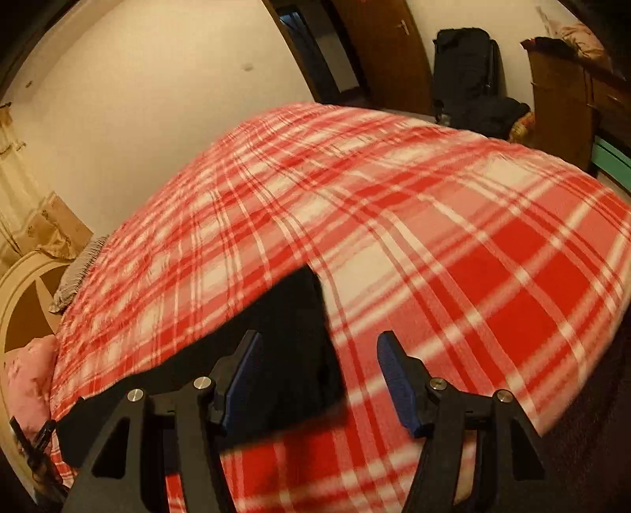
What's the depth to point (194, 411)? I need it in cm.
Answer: I'd estimate 6.7 cm.
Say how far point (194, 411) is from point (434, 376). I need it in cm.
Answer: Roughly 10.3 cm.
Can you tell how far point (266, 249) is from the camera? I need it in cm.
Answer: It's about 30.5 cm away.
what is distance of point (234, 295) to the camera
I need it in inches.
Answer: Point (234, 295) sits about 10.7 in away.
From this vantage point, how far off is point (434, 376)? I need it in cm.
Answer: Close to 9.8 cm.
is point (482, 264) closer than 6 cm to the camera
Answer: no
